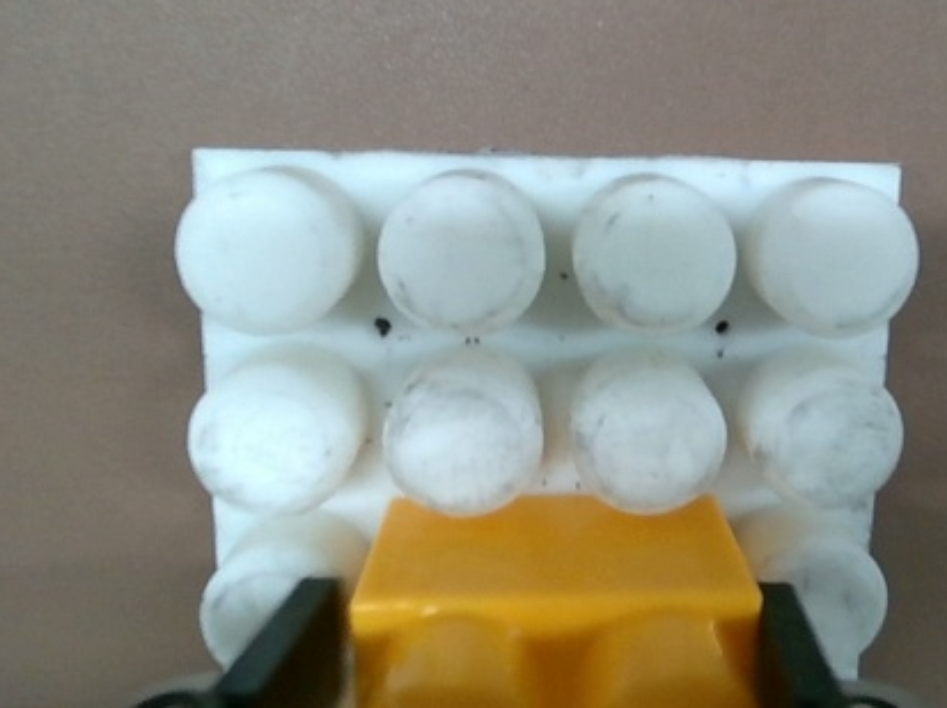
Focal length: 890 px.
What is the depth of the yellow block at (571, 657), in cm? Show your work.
Real size ~ 6.2 cm
Edges: (354, 657), (757, 657)
Size in the image = 757 - 354 = 403 px
Depth = focal length * real size / size in the image = 890 * 6.2 / 403 = 13.7 cm
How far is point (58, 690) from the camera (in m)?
0.17
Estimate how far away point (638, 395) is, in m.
0.15
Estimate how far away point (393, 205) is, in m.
0.15
